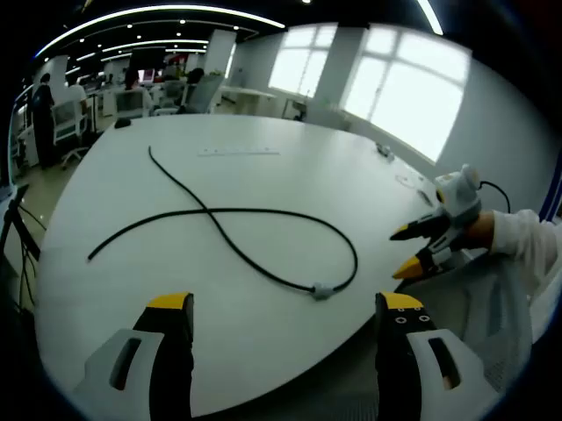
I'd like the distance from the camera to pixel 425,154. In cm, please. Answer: ~170.5 cm.
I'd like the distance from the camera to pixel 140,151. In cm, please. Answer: ~45.1 cm.
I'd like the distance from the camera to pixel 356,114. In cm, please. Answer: ~237.2 cm.
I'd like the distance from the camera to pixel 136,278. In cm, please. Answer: ~19.1 cm.
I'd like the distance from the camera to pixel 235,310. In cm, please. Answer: ~21.2 cm.
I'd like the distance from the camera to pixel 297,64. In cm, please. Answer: ~288.4 cm.
